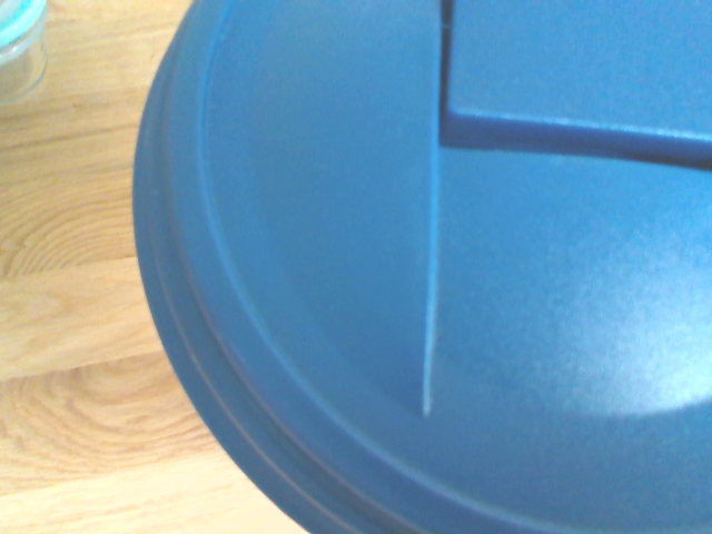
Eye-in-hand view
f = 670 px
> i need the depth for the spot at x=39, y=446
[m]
0.314 meters
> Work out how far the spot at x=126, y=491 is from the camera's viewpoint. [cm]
31.2 centimeters
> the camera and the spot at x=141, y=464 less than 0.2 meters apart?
nope
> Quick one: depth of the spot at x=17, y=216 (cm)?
35.0 centimeters
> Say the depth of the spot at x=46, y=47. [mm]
386 millimeters
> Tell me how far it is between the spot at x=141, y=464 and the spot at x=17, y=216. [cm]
14.3 centimeters
